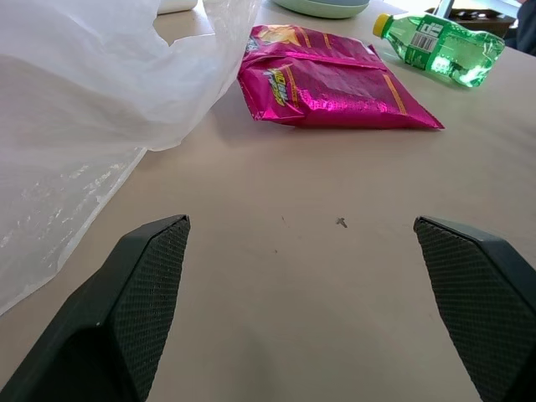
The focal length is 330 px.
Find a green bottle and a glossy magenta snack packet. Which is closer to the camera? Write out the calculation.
Green bottle: at (430, 42), depth ≈ 38.6 cm
Glossy magenta snack packet: at (304, 77), depth ≈ 26.7 cm
Depths: 26.7 < 38.6
Answer: glossy magenta snack packet
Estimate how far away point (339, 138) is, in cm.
27.6
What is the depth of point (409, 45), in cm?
39.7
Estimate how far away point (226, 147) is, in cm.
24.2
